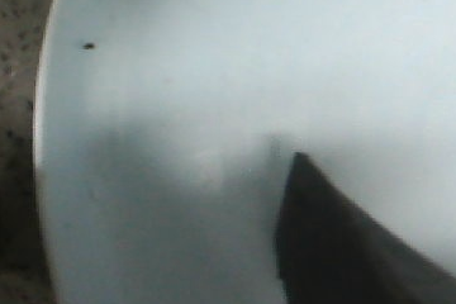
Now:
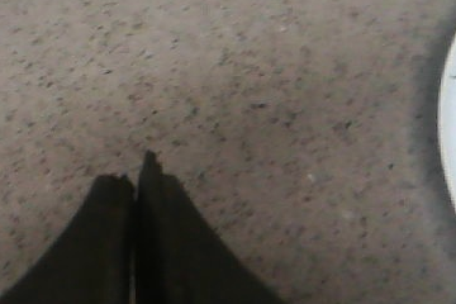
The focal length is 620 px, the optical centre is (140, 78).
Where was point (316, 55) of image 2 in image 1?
out of view
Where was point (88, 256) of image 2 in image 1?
on the gripper
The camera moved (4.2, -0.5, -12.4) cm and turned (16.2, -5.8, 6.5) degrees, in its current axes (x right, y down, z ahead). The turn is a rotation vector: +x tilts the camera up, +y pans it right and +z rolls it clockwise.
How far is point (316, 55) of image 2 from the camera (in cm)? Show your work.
Match in image 1: out of view, so can't triangulate
Depth ≈ 25.3 cm
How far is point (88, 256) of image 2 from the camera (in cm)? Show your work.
Match in image 1: it moves with the camera, so can't triangulate
Depth ≈ 8.6 cm
